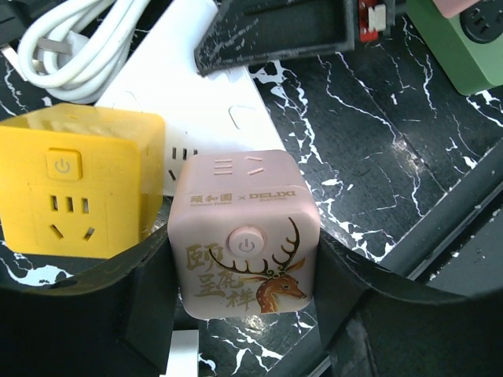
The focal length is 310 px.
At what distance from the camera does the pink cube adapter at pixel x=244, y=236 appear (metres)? 0.109 m
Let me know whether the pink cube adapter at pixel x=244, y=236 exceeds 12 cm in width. No
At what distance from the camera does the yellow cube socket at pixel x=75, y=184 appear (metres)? 0.128 m
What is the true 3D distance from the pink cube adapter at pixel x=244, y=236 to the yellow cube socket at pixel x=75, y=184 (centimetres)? 7.7 cm
